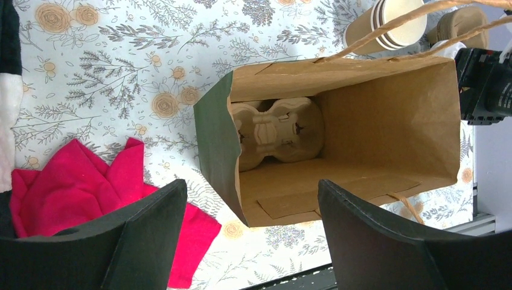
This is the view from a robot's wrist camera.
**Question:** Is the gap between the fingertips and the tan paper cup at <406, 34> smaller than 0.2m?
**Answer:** No.

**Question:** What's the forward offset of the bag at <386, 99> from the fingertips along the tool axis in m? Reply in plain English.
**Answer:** The remaining forward travel before the fingers are even with the bag at <386, 99> is 0.157m.

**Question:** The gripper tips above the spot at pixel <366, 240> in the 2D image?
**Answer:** Yes.

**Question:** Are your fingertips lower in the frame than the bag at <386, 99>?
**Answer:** Yes.

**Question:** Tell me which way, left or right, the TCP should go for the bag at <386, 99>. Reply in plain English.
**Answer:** The bag at <386, 99> is positioned to the gripper's right.

